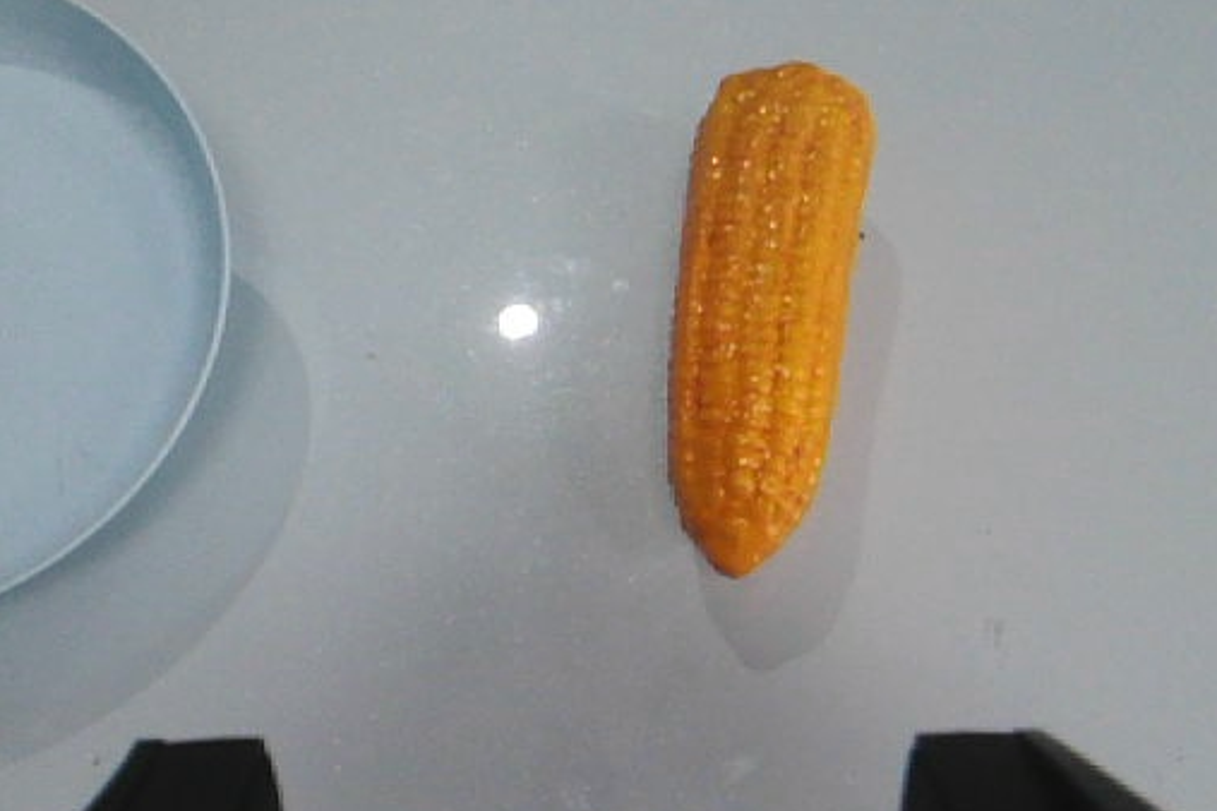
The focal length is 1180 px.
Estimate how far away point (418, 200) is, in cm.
35.2
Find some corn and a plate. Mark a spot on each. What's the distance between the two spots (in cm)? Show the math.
Corn: pixel (788, 133), depth ≈ 29.1 cm
Plate: pixel (20, 245), depth ≈ 36.1 cm
Difference across the image ≈ 22.0 cm
Depth difference = 36.1 − 29.1 = 7.0 cm
Total distance = √(difference across the image² + depth difference²) = √(22.0² + 7.0²) = 23.1 cm
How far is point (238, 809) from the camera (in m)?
0.098
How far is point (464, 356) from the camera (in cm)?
32.9
